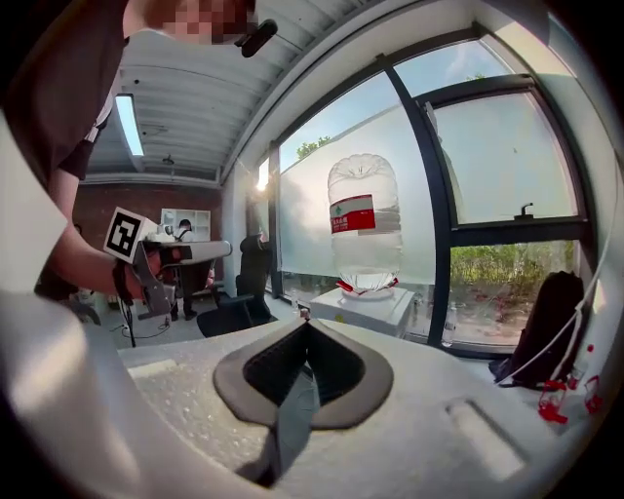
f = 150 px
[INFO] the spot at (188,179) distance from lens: 2369 millimetres.
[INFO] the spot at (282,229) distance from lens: 1829 millimetres.
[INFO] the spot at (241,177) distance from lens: 2497 millimetres.
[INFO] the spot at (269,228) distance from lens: 1907 millimetres.
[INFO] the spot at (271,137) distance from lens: 1762 millimetres.
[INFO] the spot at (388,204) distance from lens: 389 millimetres.
